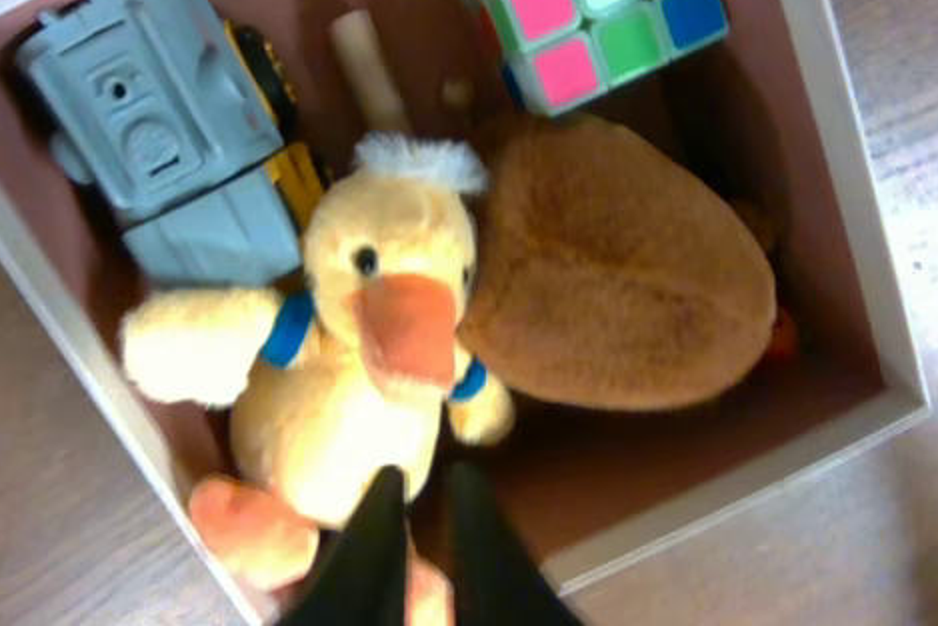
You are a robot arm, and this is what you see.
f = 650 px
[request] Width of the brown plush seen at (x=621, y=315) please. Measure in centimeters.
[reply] 7.6
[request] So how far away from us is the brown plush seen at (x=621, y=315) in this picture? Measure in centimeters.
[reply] 16.3
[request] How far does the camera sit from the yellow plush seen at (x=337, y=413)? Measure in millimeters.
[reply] 177
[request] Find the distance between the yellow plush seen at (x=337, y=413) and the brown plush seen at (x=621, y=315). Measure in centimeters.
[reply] 8.0
